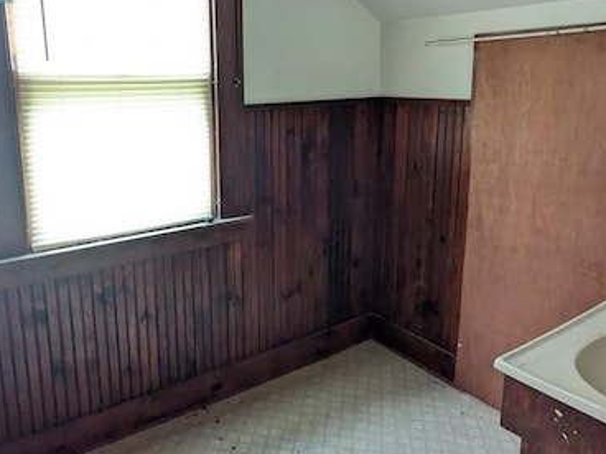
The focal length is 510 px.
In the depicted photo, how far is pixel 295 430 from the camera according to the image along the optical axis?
2.37m

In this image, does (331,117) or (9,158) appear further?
(331,117)

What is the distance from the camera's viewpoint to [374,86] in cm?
273

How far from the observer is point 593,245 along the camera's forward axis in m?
2.00

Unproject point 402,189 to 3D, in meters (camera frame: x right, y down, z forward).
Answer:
(0.52, -0.21, 2.78)

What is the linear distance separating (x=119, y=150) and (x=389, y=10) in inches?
58.9

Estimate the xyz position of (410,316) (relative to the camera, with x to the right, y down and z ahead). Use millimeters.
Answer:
(566, 470, 2890)

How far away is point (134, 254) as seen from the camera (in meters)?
2.08

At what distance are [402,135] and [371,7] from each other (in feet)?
2.22

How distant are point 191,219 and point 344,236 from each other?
0.94 meters

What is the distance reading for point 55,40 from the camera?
1740 millimetres

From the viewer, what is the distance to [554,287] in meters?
2.17

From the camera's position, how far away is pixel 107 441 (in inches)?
86.8

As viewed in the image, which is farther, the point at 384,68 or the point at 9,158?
the point at 384,68

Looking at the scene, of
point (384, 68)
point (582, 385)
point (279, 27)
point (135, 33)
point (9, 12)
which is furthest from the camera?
point (384, 68)

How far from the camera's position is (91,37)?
1.81 meters

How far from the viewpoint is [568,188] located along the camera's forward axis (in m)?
2.03

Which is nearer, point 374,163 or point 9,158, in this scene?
point 9,158

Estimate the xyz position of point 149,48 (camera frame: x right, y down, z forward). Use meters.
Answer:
(-0.62, -0.72, 1.96)

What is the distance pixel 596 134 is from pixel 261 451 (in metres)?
1.79

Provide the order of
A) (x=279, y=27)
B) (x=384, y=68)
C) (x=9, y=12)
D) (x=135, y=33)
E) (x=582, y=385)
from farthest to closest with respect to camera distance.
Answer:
(x=384, y=68)
(x=279, y=27)
(x=135, y=33)
(x=9, y=12)
(x=582, y=385)

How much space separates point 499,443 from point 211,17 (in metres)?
2.16

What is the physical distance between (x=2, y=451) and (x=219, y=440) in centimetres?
86
